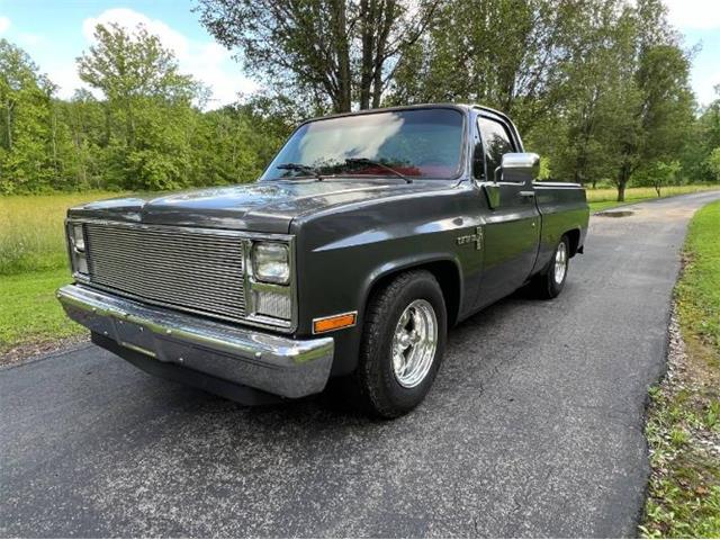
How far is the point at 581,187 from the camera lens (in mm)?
5633

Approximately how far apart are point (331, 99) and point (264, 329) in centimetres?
872

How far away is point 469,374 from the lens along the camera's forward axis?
3.32 m

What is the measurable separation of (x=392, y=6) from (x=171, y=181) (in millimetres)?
35249

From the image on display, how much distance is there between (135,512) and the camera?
1938 mm

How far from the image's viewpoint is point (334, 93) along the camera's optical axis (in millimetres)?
9672

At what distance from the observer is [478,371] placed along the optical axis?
11.0 feet

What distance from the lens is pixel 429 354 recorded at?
2.89 m

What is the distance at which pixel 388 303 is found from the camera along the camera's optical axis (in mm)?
2404

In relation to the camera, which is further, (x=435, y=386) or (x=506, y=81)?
(x=506, y=81)

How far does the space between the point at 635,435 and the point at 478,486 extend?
1.05 m

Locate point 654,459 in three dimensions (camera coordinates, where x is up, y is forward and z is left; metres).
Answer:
(-0.96, 2.26, -1.48)

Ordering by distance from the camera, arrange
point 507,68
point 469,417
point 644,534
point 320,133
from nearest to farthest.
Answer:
point 644,534
point 469,417
point 320,133
point 507,68

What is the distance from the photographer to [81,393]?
10.1ft

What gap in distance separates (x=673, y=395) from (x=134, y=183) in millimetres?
43061

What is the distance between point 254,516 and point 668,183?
79.4m

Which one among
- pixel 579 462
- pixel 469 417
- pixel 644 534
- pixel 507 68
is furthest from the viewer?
pixel 507 68

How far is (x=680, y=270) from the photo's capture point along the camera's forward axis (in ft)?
23.4

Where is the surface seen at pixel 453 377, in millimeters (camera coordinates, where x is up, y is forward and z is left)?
(-786, 3277, -687)

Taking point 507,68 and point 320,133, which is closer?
point 320,133

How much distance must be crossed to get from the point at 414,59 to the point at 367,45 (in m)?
1.03

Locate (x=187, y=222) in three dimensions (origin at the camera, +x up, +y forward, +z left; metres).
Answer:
(0.24, 2.23, 0.86)

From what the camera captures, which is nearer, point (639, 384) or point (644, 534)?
point (644, 534)
